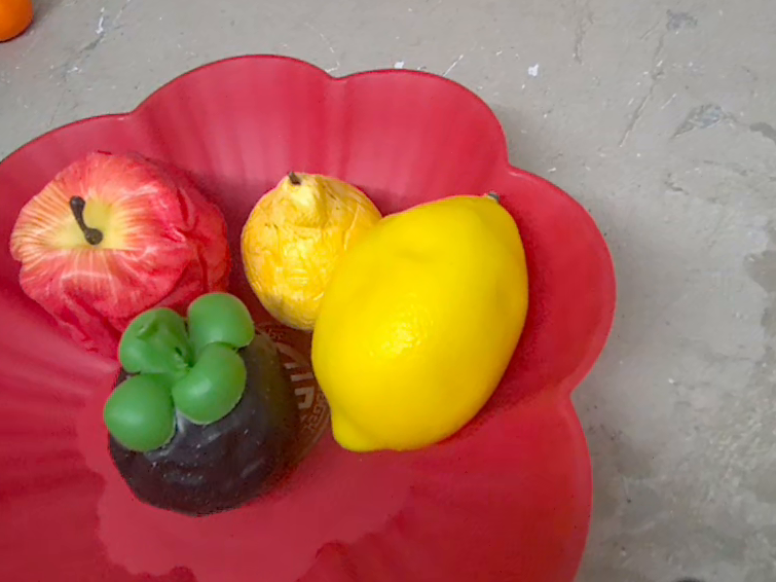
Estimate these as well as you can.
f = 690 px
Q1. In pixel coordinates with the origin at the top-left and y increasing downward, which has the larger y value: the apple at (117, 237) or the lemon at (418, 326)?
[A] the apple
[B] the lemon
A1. B

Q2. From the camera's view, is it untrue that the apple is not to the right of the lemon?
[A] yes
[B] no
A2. B

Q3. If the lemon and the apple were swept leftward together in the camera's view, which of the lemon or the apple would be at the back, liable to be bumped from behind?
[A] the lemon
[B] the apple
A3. A

